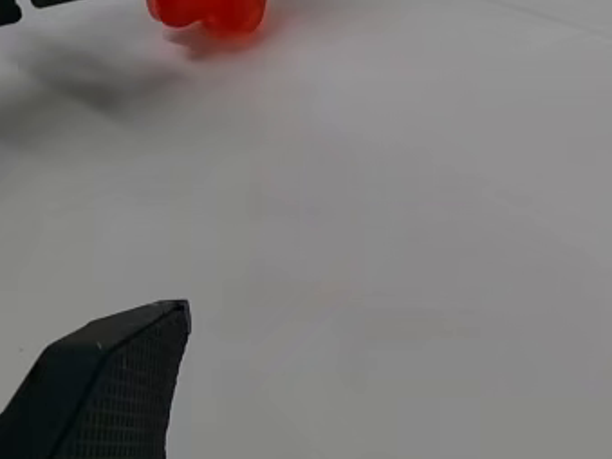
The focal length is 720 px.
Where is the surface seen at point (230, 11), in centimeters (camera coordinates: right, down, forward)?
(-3.5, -10.1, 33.8)

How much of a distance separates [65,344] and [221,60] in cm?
27.5

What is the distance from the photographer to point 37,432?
0.066 metres

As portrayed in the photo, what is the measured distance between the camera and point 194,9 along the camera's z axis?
332 mm

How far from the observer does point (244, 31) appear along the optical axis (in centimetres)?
34.9

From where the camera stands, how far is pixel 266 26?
360 mm

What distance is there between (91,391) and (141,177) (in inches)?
8.27

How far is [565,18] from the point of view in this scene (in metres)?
0.326

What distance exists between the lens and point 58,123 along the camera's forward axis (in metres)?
0.313

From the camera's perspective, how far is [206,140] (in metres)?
0.288

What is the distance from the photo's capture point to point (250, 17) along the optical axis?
344 mm

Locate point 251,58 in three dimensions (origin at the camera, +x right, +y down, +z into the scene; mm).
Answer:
(-25, -79, 337)

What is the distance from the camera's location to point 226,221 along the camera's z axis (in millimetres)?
248

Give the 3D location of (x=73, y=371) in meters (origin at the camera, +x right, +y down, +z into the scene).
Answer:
(-0.024, 0.015, 0.074)

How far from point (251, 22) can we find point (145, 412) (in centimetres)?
28.8
